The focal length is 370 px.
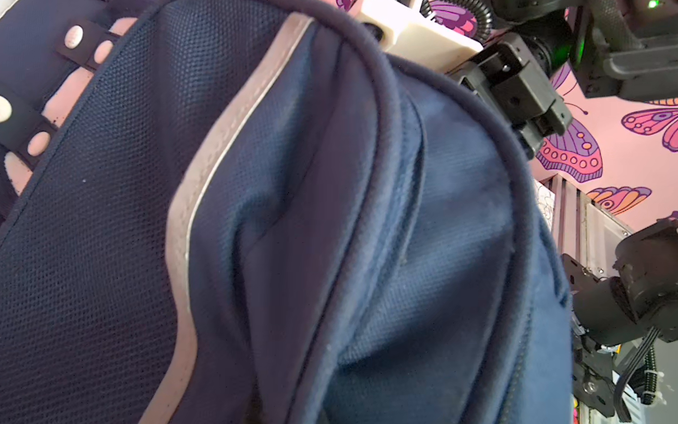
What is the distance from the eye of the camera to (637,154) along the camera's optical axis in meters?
0.68

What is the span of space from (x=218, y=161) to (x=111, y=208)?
5.2cm

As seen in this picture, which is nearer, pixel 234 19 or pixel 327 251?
pixel 327 251

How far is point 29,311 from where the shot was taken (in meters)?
0.11

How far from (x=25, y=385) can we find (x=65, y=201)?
0.187 feet

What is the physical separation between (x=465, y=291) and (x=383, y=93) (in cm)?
4.5

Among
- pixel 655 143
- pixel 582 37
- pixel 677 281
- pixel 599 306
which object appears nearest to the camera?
pixel 582 37

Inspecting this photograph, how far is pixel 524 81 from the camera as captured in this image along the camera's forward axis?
0.22 meters

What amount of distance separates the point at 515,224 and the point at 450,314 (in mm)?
24

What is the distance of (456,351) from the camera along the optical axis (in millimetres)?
85

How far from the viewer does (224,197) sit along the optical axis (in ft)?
0.30

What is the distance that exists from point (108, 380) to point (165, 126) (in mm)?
78

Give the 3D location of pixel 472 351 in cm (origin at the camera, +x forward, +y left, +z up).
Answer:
(8.5, -2.7, -2.7)

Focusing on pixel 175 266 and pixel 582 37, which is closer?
pixel 175 266

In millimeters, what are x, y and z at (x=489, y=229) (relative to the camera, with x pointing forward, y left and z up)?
(90, -33, -3)

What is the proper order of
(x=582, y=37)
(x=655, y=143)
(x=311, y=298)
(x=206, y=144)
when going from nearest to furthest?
(x=311, y=298), (x=206, y=144), (x=582, y=37), (x=655, y=143)

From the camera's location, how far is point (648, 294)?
417mm

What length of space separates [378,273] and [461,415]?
0.102ft

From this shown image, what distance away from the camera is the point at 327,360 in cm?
7.1

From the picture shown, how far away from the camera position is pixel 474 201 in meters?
0.09

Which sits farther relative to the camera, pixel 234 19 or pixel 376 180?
pixel 234 19

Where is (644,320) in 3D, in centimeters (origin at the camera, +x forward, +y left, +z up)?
(43.0, -30.1, -10.0)

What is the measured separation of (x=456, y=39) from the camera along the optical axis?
0.727 feet
